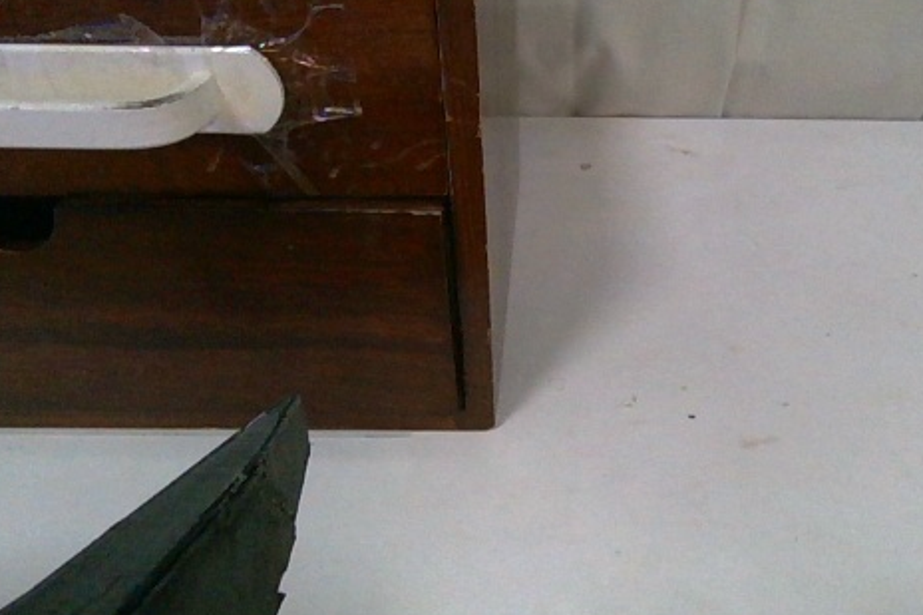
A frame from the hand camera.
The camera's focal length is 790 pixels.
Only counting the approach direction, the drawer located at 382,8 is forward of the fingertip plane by 0.175 m.
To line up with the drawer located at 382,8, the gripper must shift left.
